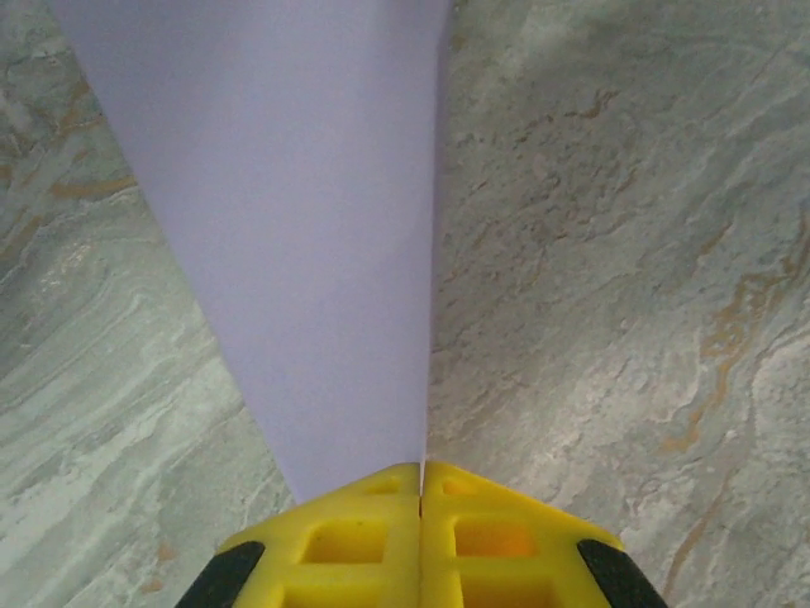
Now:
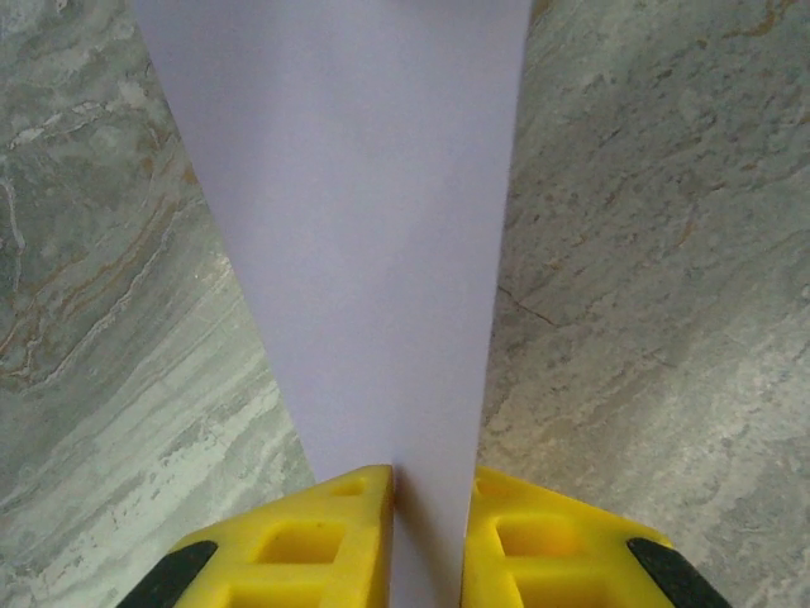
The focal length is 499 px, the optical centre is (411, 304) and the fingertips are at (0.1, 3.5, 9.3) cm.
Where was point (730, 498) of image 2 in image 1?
[569, 495]
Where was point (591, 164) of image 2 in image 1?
[462, 209]
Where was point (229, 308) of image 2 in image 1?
[102, 331]
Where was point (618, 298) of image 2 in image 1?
[483, 327]
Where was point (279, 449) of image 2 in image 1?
[155, 477]
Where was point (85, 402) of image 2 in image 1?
out of view
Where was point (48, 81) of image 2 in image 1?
out of view
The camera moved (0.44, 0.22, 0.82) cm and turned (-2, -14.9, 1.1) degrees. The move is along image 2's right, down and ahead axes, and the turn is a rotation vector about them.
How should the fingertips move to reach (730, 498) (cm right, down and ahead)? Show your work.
Match in image 1: (569, 495)
Lens distortion: small
Corrected for the turn = (569, 495) rotated by (2, 14.9, -1.1) degrees = (729, 494)
Disparity in y = 494 − 498 = -4 px, too small to triangulate
Depth by eye ≈ 10.1 cm
Right of the camera ≈ 6.6 cm
Down from the camera ≈ 4.0 cm
From the fingertips = (right, down, depth) − fingertips = (6.6, 4.0, 10.1) − (0.1, 3.5, 9.3) = (6.5, 0.5, 0.8) cm
If I closed now, would that point be between the fingertips? no
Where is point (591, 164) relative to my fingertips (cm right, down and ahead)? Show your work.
Match in image 1: (462, 209)
Lens distortion: small, but there's too little parallax to triangulate reliably
Depth by eye ≈ 10.7 cm
Right of the camera = (x − centre x) × depth / focal length = (591 − 411) × 10.7 / 499 = 3.9 cm
Down from the camera = (y − centre y) × depth / focal length = (164 − 304) × 10.7 / 499 = -3.0 cm
From the fingertips = (right, down, depth) − fingertips = (3.9, -3.0, 10.7) − (0.1, 3.5, 9.3) = (3.8, -6.5, 1.4) cm
If I closed now, would that point be between the fingertips? no
